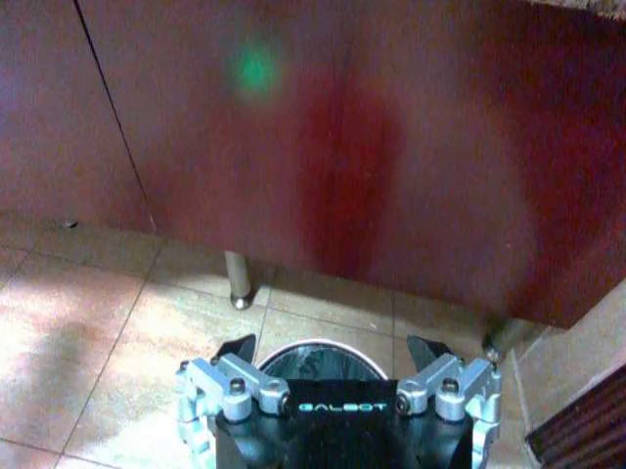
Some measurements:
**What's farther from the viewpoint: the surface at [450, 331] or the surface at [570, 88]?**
surface at [450, 331]

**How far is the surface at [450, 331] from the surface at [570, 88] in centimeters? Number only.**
49.2

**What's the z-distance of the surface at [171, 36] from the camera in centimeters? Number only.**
35.5

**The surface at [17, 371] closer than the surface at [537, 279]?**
no

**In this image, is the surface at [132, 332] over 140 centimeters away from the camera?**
no

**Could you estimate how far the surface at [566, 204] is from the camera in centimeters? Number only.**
40.4

